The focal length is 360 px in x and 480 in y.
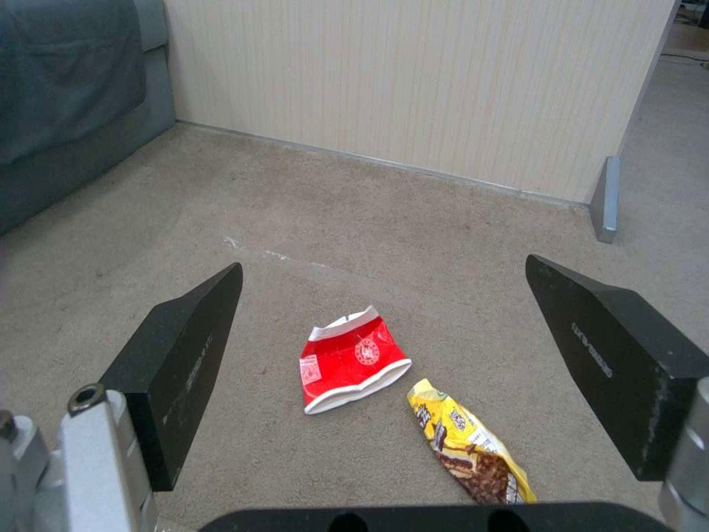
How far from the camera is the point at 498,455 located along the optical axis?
0.44 meters

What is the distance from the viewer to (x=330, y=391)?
51.0 cm

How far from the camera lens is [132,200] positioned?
0.84 m

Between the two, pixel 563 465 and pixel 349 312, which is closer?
pixel 563 465

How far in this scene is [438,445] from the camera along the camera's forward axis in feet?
1.57

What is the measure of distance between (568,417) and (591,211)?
58.5 cm

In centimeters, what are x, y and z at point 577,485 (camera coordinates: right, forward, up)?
(28.9, 46.7, -21.3)

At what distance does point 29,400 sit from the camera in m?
0.49

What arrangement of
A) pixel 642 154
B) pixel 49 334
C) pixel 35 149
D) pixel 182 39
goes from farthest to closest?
pixel 642 154 > pixel 182 39 > pixel 35 149 > pixel 49 334

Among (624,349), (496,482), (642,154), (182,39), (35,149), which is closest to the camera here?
(624,349)

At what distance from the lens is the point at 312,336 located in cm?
53.4

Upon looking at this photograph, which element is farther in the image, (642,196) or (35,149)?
(642,196)

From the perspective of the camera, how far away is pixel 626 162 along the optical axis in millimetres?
1215

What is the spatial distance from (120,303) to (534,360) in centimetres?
71.1

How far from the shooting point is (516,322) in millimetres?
659

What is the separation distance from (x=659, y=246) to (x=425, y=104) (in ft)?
2.09

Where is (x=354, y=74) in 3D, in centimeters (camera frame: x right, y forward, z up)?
(-0.4, 97.1, 39.1)

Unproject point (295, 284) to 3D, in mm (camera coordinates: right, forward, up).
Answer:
(-115, 684, -25)

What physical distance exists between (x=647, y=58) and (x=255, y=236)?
3.064 feet

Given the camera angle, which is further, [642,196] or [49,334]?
[642,196]

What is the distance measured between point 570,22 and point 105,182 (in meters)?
1.14

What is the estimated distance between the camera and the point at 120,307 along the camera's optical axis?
0.61 meters

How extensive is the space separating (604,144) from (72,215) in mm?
1266
